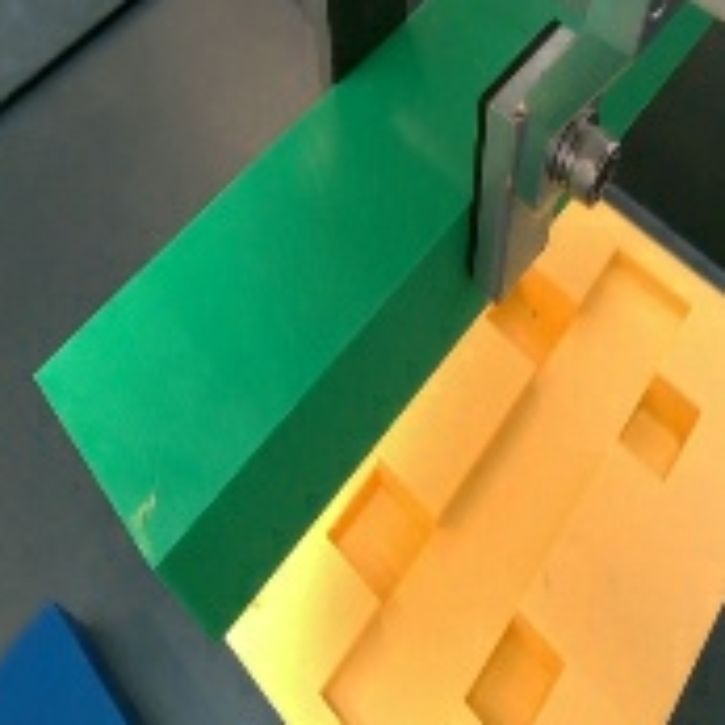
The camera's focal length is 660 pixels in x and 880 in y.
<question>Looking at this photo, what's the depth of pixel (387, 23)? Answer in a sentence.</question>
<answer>In camera coordinates, pixel (387, 23) has a depth of 13.6 cm.</answer>
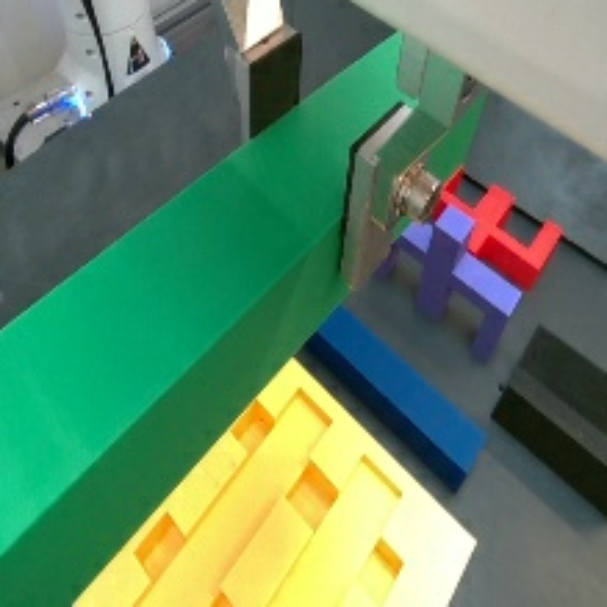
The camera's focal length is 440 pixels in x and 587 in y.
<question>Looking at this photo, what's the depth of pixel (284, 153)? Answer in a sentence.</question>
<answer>In camera coordinates, pixel (284, 153) has a depth of 15.9 cm.</answer>
